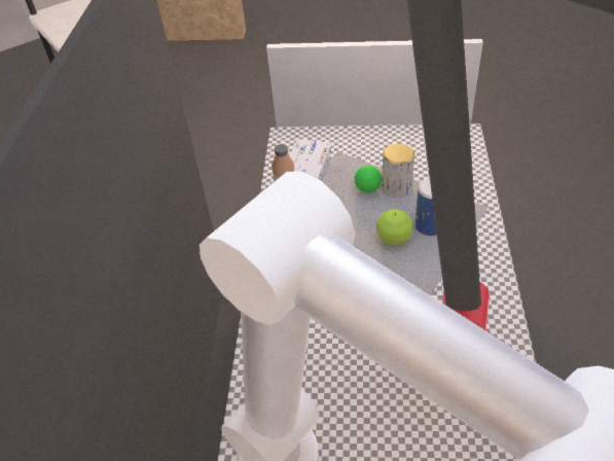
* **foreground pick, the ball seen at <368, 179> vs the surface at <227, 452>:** the surface at <227, 452>
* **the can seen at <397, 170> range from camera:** 1.4 m
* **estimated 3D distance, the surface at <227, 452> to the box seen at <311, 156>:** 0.8 m
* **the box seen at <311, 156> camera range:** 1.6 m
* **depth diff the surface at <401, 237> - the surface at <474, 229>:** 0.4 m
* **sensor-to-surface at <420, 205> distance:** 1.3 m
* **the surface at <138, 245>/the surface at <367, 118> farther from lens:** the surface at <367, 118>
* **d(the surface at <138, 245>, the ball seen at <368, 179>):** 0.5 m
